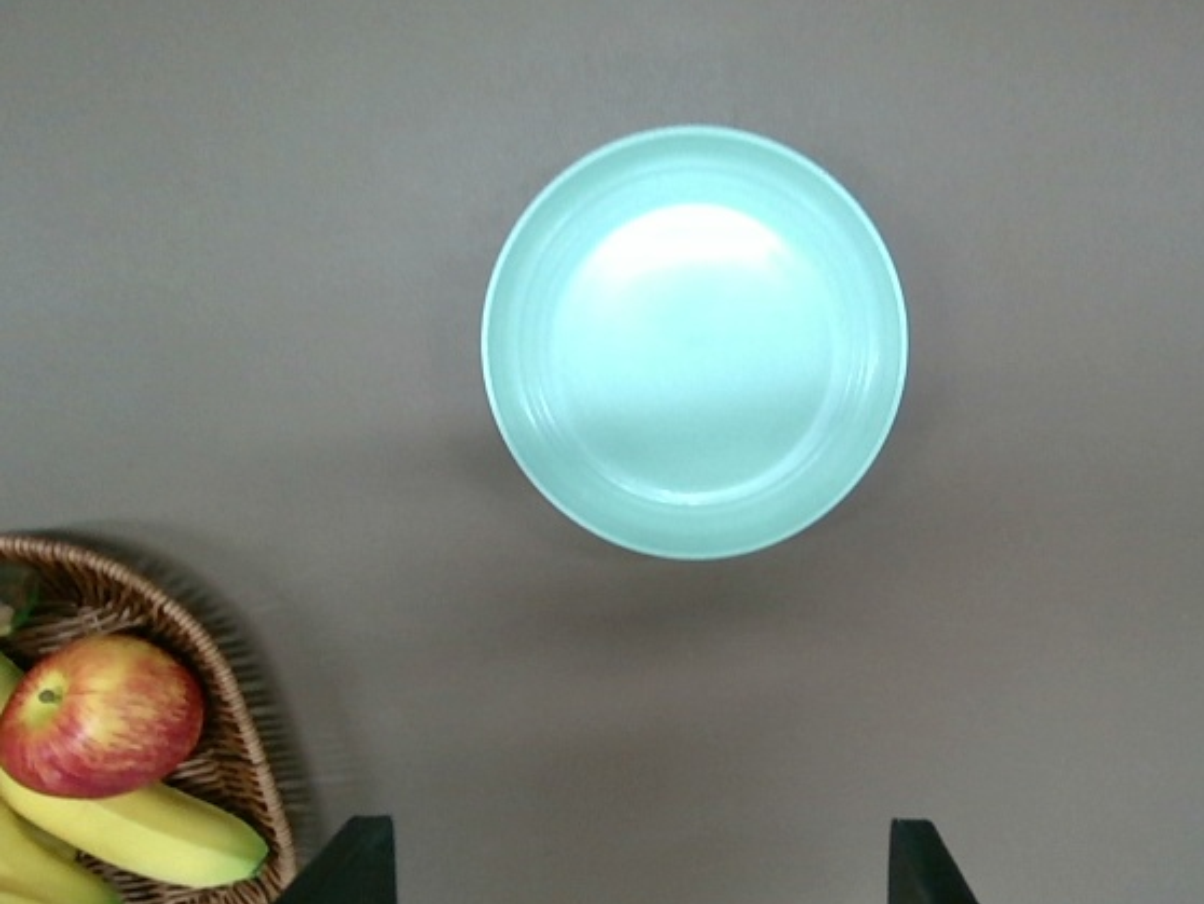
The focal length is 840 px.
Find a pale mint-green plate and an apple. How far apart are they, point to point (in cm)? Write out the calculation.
Pale mint-green plate: at (698, 311), depth: about 40.3 cm
Apple: at (102, 717), depth: about 36.5 cm
Gap across the image: about 32.3 cm
Depth gap = 40.3 - 36.5 = 3.8 cm
Distance = sqrt(gap across the image^2 + depth gap^2) = sqrt(32.3^2 + 3.8^2) = 32.5 cm
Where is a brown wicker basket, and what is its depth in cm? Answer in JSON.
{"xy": [93, 592], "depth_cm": 40.8}
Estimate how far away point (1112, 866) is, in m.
0.506
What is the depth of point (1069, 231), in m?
0.409
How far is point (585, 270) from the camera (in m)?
0.394
